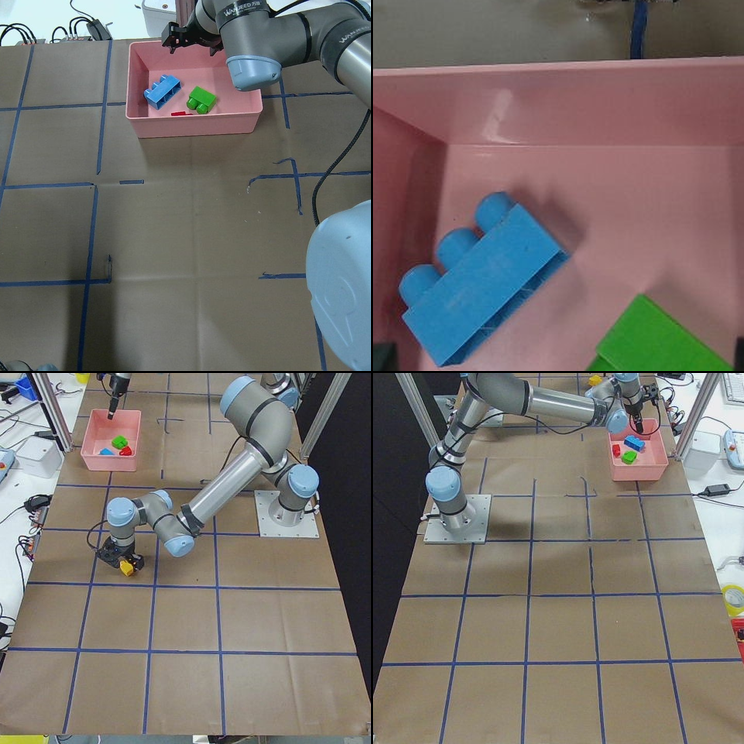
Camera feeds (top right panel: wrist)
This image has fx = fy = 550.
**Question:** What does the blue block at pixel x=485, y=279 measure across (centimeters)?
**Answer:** About 6.0 centimeters.

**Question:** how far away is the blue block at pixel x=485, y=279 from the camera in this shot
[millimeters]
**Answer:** Depth: 311 millimeters.

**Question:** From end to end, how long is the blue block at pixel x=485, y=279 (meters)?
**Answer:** My estimate is 0.095 meters.

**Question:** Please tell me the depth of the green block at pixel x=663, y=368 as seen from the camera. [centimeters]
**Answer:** I'd estimate 27.3 centimeters.

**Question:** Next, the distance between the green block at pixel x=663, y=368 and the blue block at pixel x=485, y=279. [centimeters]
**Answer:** About 10.4 centimeters, straight-line.

